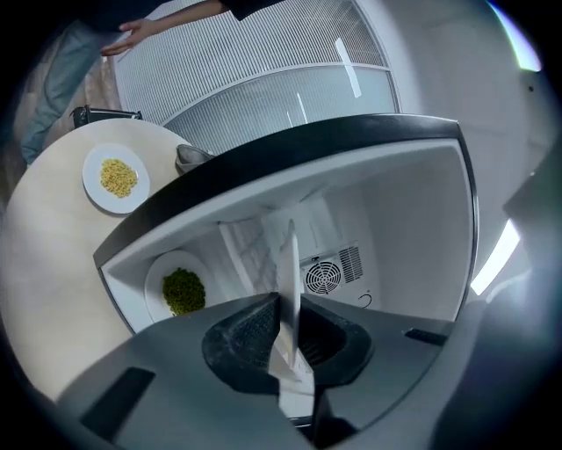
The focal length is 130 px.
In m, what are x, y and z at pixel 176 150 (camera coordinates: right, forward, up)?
(-0.353, 0.335, 0.251)

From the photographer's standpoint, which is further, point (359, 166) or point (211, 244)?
point (211, 244)

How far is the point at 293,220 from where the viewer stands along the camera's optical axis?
25.6 centimetres

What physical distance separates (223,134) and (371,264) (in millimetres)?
1095

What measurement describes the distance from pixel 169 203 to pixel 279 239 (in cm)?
21.2

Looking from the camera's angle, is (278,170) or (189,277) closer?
(278,170)

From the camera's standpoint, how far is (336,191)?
0.804 ft

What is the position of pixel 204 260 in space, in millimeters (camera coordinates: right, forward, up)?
(-165, 253, -73)

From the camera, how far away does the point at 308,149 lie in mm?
58

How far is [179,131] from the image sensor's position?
72.7 cm

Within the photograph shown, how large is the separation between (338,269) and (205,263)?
283 millimetres

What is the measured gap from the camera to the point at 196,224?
0.073 meters

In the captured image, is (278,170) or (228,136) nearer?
(278,170)

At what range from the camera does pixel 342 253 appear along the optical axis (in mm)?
267

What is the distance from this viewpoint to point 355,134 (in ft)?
0.182

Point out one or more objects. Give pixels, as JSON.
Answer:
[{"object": "plate", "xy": [291, 259]}]

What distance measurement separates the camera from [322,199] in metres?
0.249

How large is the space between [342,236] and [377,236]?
0.075m
